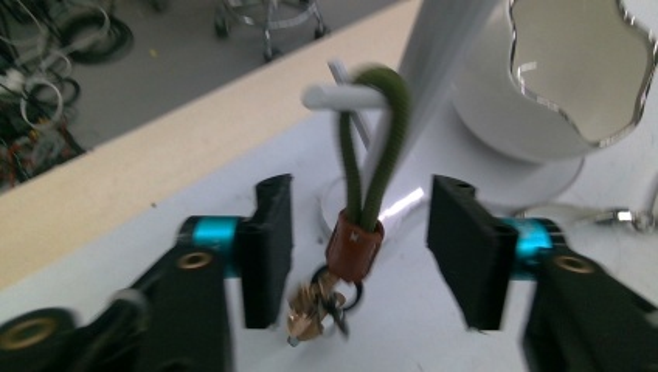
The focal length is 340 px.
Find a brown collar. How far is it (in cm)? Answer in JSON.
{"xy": [354, 247], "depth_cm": 12.6}
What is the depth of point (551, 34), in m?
0.259
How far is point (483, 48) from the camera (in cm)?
20.5
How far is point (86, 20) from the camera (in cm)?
114.9
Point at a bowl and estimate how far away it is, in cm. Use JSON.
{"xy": [573, 70], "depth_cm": 26.6}
